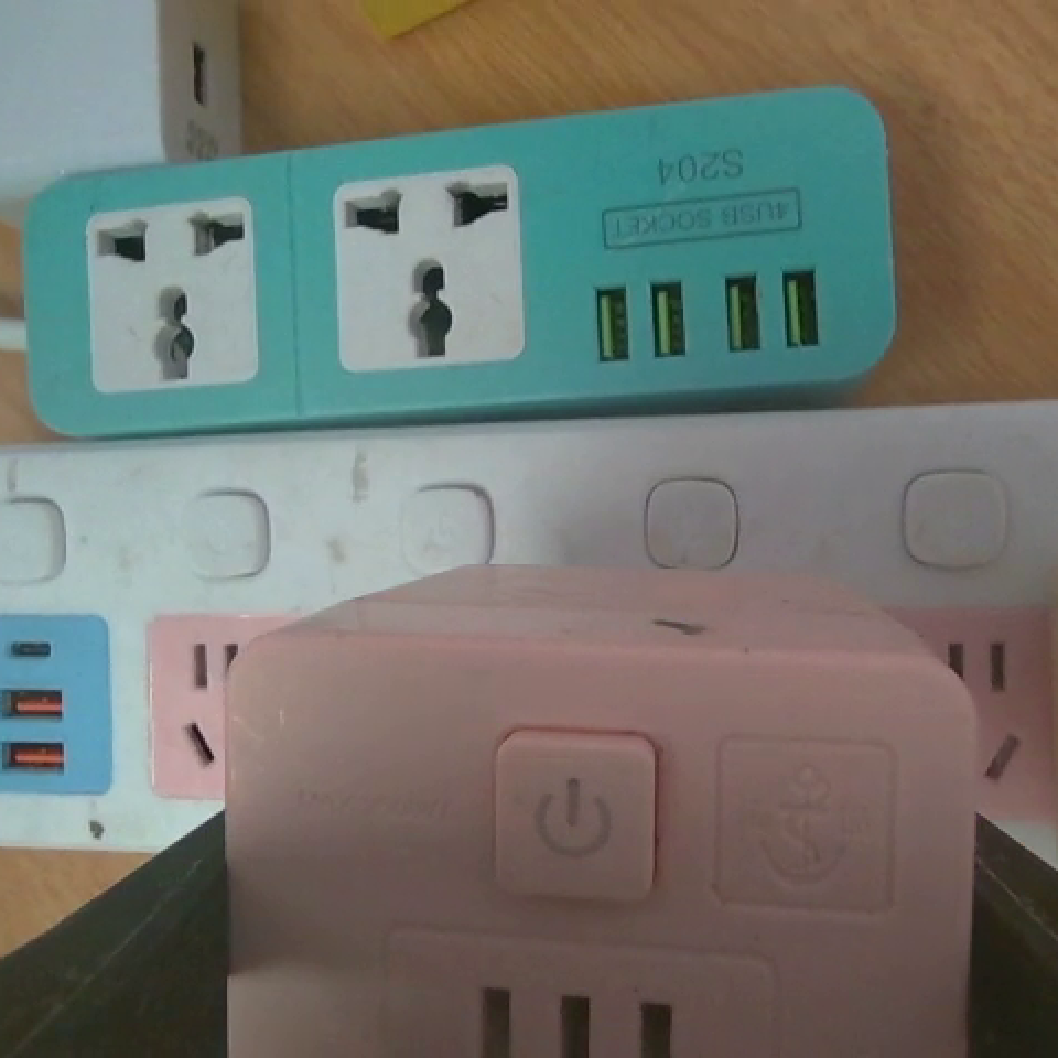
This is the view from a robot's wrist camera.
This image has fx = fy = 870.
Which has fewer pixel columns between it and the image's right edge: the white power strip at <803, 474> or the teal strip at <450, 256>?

the white power strip

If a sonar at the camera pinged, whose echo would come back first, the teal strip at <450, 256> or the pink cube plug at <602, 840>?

the pink cube plug

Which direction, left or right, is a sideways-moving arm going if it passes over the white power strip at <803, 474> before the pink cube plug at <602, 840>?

left

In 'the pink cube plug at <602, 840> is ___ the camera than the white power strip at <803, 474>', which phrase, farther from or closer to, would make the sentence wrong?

farther from

